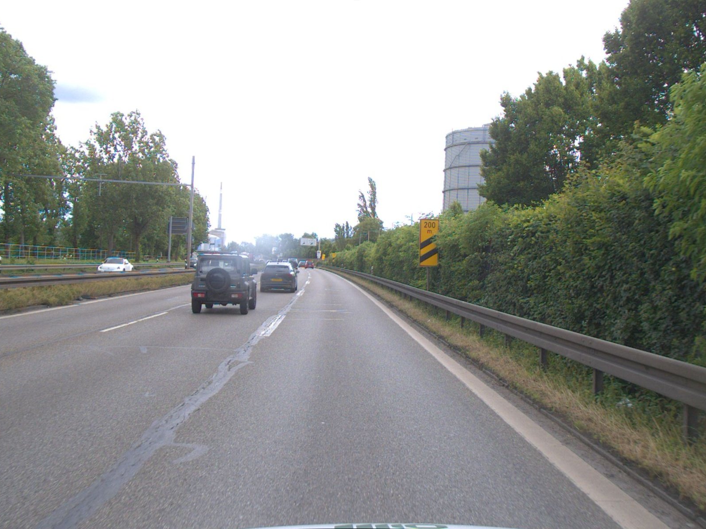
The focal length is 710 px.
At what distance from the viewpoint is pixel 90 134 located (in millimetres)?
78238

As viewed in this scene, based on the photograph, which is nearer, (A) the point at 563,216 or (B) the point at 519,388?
(B) the point at 519,388

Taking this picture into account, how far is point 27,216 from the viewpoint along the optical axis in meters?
69.4

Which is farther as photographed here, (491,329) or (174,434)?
(491,329)

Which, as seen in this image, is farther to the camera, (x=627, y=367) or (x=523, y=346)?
(x=523, y=346)

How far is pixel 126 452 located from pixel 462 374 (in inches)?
221

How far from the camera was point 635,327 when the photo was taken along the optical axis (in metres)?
8.74

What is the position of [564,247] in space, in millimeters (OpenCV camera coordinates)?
(3318, -256, 11167)

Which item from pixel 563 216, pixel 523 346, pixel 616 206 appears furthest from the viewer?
pixel 523 346

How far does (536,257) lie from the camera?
42.2 feet

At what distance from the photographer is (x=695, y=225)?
581 centimetres

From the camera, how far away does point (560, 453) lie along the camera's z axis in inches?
238

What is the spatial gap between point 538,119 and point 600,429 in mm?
25076

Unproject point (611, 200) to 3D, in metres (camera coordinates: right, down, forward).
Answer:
(3.23, -0.76, 8.90)

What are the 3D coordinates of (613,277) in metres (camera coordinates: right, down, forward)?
(3.46, 0.16, 9.46)

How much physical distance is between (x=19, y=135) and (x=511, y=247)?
37.1m

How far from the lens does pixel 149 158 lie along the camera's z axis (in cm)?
7944

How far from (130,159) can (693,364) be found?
7688cm

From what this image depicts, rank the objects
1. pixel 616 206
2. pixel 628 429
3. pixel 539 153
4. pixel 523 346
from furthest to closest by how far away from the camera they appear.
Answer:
pixel 539 153
pixel 523 346
pixel 616 206
pixel 628 429

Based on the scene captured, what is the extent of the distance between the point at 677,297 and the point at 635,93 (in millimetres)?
11762

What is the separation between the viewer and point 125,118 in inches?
3113

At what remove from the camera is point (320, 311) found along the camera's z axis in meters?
22.8

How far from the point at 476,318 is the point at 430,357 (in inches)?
85.3
